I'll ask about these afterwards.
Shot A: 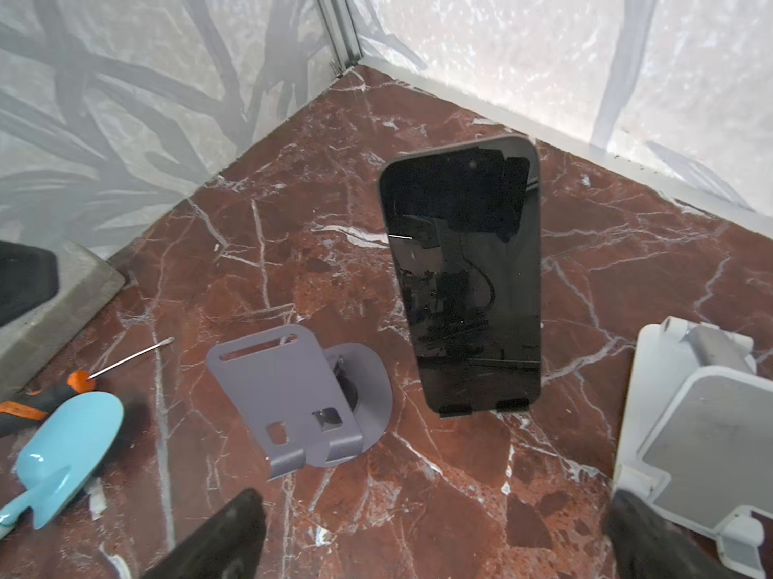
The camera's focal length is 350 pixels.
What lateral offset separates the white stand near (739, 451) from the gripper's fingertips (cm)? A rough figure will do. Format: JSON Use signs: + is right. {"right_cm": 13}
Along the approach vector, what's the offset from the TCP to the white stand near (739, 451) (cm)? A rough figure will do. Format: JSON {"estimate_cm": 4}
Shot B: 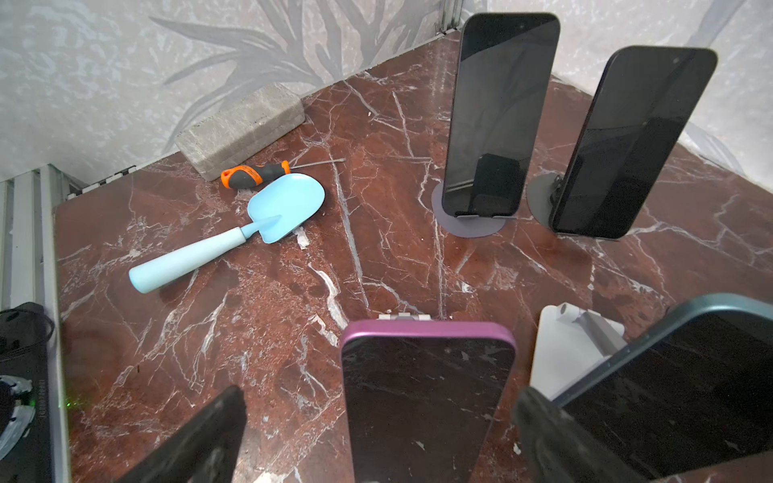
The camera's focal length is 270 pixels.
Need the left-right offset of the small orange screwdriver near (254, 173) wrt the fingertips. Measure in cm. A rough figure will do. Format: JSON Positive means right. {"right_cm": -14}
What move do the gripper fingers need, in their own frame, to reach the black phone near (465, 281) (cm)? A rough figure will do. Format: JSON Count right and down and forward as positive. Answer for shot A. {"right_cm": 2, "down_cm": -2, "forward_cm": 10}
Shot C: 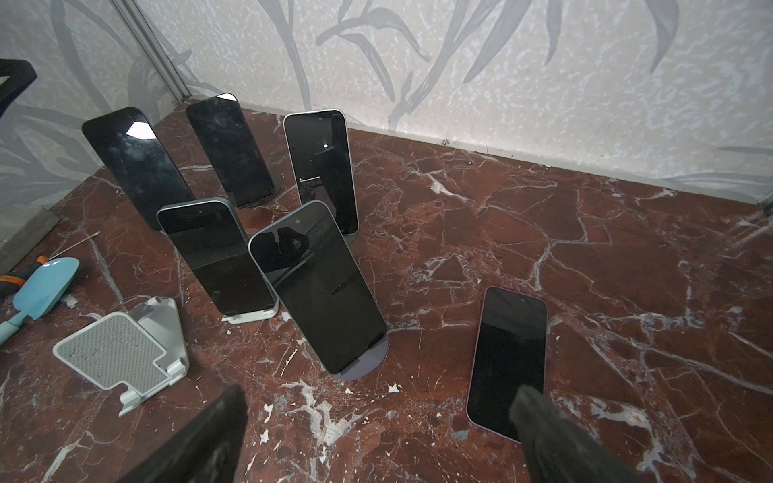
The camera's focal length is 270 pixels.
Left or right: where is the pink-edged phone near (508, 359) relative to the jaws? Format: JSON {"estimate": "right"}
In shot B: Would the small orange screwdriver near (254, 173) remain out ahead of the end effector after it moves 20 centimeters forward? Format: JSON {"estimate": true}
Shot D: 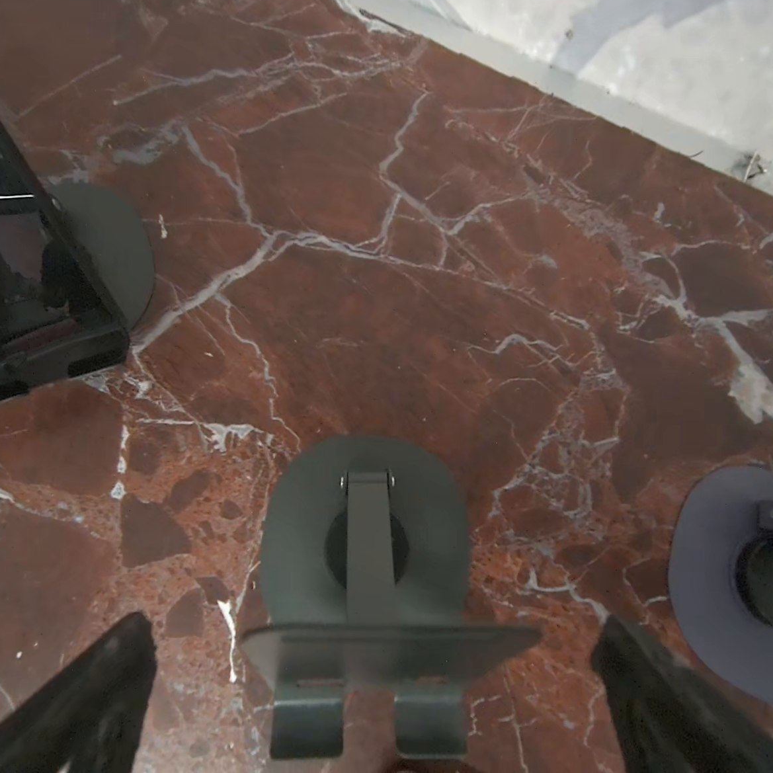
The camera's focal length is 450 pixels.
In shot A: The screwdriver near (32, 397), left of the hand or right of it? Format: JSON {"estimate": "left"}
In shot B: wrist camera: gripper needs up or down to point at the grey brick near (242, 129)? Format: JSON {"estimate": "up"}
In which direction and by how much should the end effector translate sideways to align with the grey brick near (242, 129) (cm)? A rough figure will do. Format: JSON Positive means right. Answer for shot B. {"right_cm": -17}
